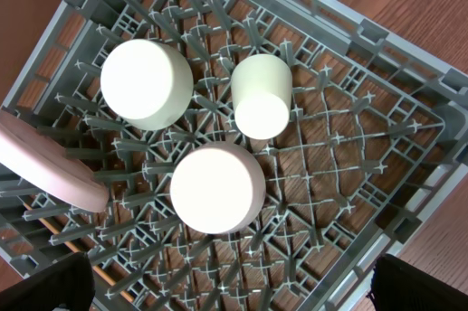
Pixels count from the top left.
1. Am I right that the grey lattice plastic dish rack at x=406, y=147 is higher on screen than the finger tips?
yes
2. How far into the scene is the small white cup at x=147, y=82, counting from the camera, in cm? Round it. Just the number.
36
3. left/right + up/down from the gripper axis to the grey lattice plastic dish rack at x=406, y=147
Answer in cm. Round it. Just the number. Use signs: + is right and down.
[22, 6]
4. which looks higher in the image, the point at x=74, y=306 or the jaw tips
the jaw tips
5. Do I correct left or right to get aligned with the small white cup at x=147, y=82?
left
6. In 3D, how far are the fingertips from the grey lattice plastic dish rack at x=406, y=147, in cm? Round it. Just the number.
35
